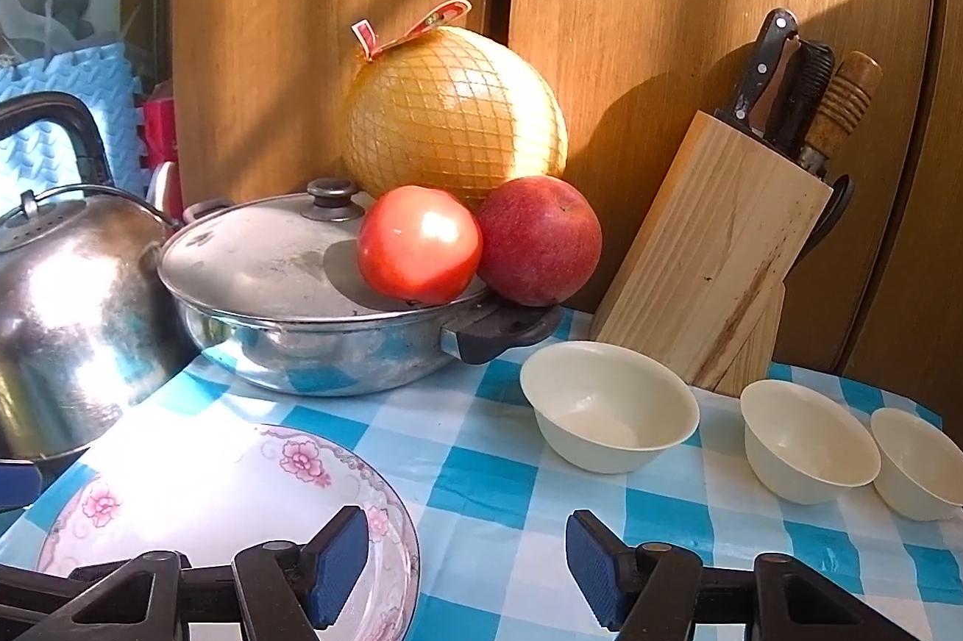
Input: If y increases upward from the bottom of the image, is the y of the netted yellow fruit at column 449, row 111 minus the y of the apple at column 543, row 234 negative or positive?
Output: positive
Input: On a centred gripper, which side is a bumper pad against the wooden knife block at column 694, row 296 least needed, right or left?
Output: left
